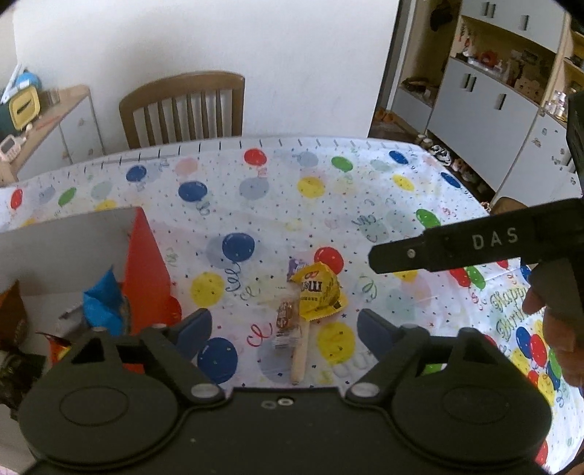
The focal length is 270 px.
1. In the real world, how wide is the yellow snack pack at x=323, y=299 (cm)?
My estimate is 3.9 cm.
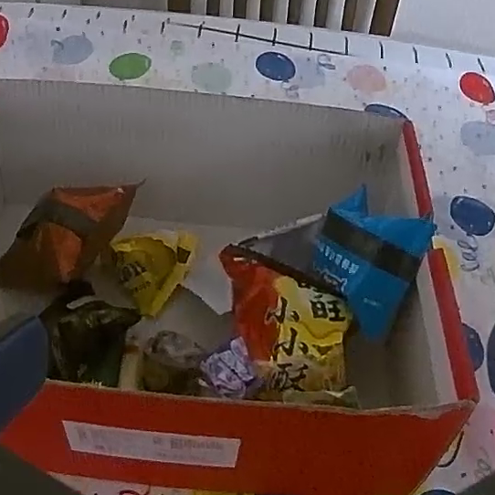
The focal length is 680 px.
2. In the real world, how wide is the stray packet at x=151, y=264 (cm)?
My estimate is 4.3 cm.
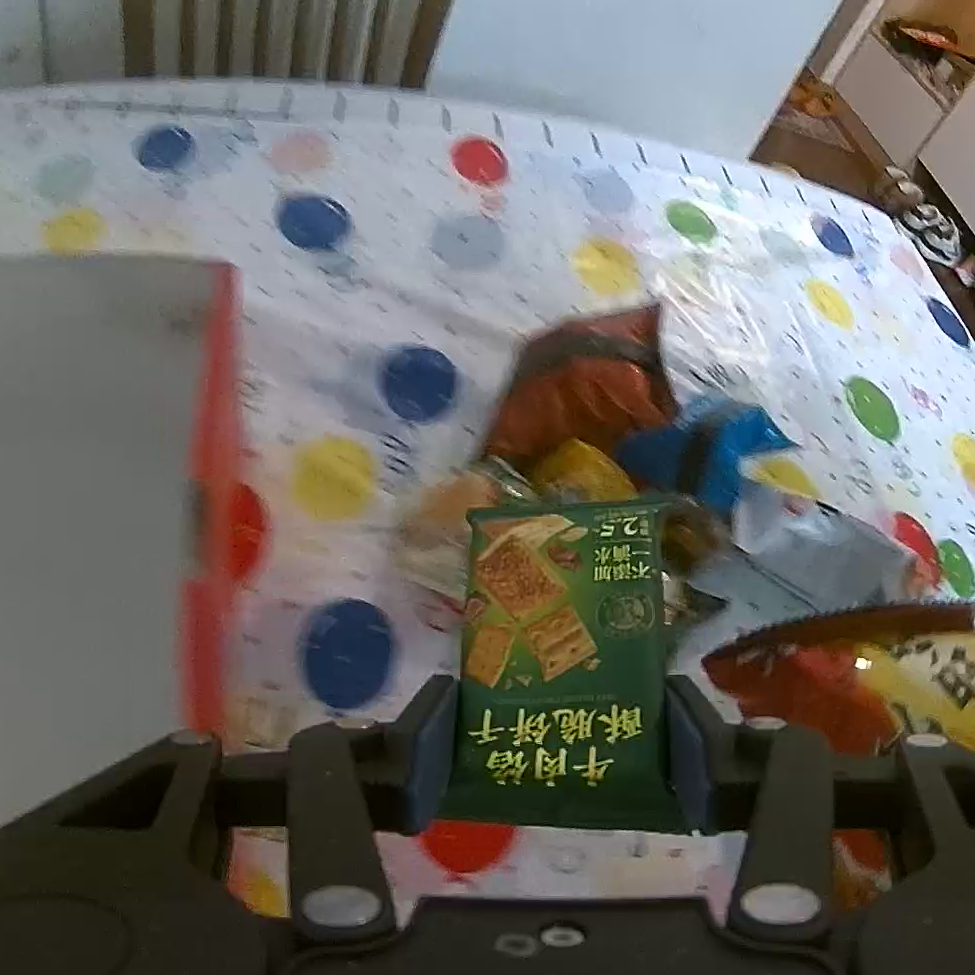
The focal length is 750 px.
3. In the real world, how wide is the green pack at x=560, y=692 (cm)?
My estimate is 3.6 cm.
